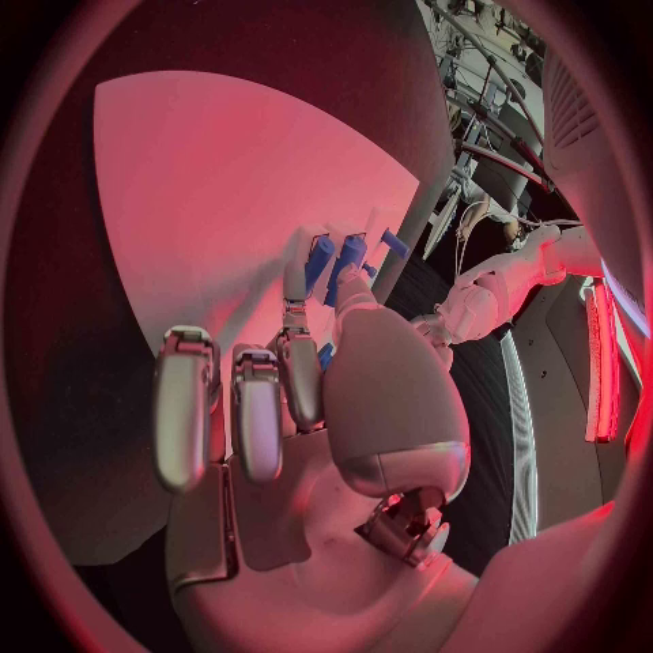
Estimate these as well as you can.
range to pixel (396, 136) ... 14.3 centimetres
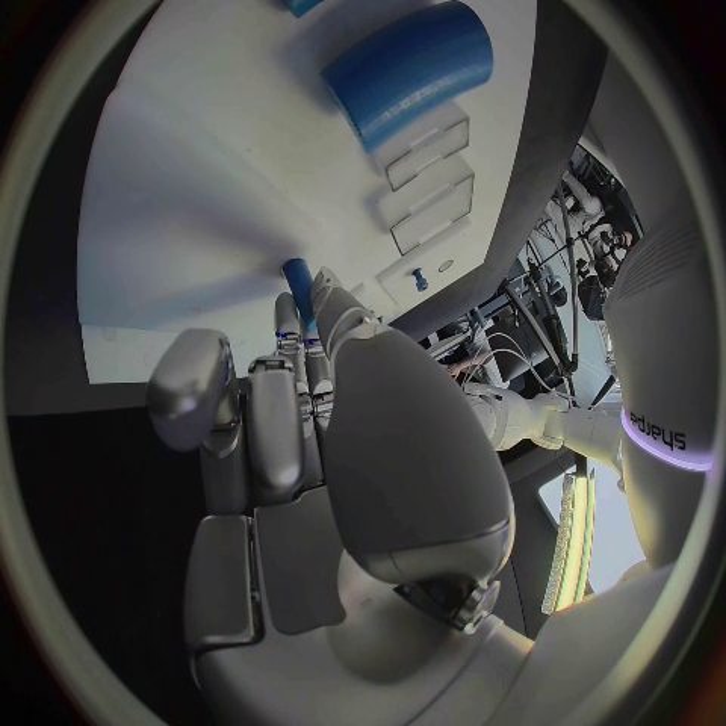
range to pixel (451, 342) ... 156.0 centimetres
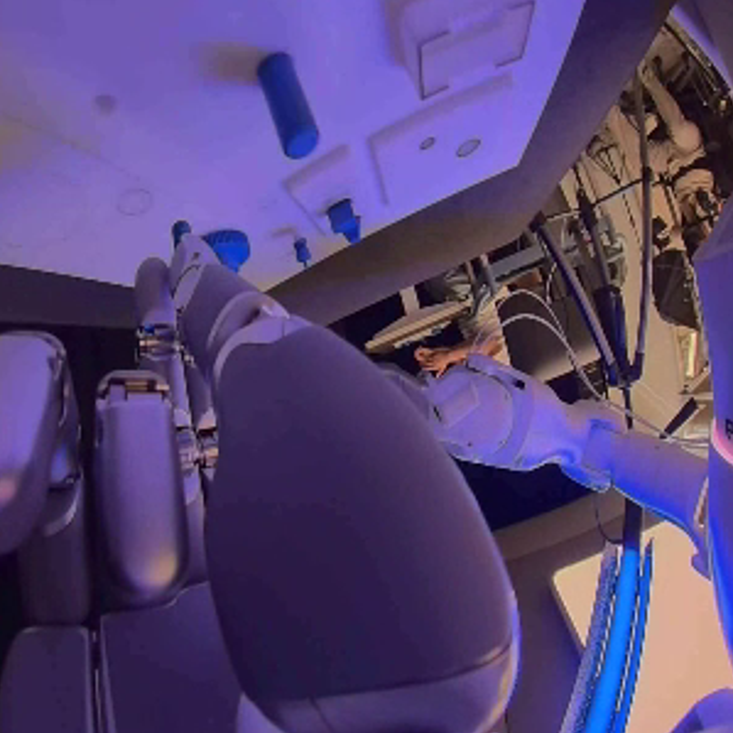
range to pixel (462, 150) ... 26.7 centimetres
